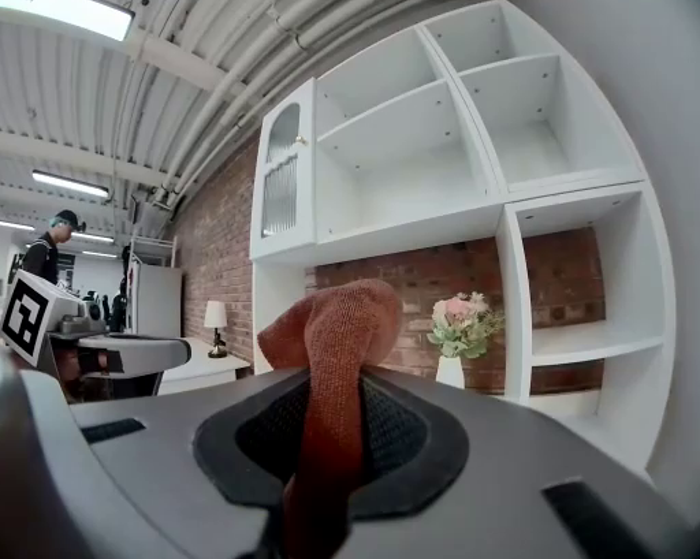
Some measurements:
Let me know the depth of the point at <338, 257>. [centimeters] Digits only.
70.6
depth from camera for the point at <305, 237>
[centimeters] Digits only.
51.2
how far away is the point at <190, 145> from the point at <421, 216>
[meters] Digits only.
2.190
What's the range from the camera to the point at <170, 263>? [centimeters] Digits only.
257.0
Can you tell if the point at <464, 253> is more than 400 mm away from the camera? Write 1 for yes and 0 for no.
1
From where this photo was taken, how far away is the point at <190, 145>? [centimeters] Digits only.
137.1
